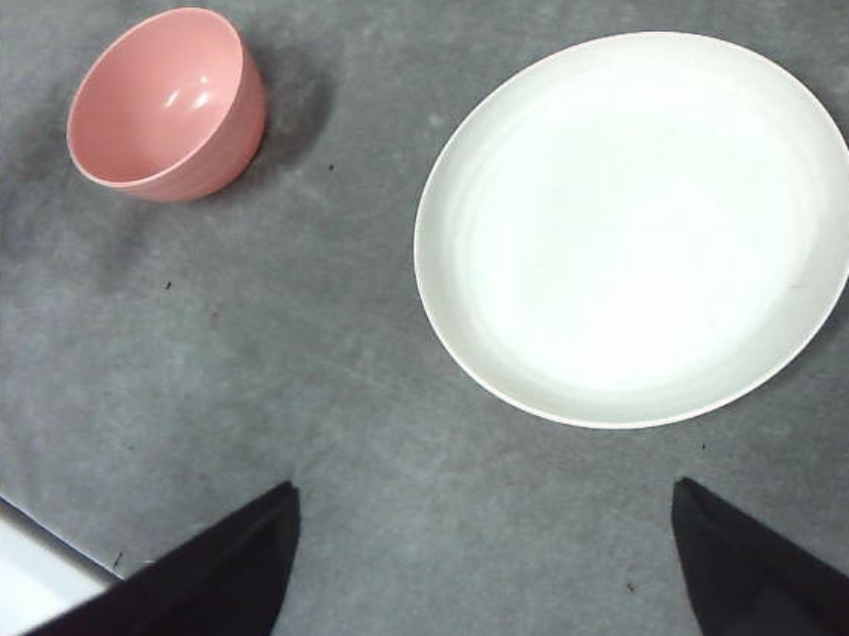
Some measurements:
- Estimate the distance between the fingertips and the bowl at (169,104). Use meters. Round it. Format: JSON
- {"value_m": 0.42}
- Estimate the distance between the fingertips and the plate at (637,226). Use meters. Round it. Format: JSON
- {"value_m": 0.24}
